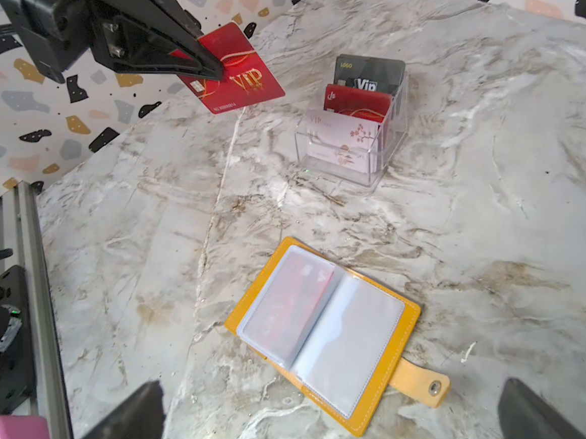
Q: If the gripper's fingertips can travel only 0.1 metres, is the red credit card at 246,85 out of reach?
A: yes
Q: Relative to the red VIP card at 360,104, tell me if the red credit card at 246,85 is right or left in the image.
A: left
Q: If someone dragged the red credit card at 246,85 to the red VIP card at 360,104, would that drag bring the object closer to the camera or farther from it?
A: farther
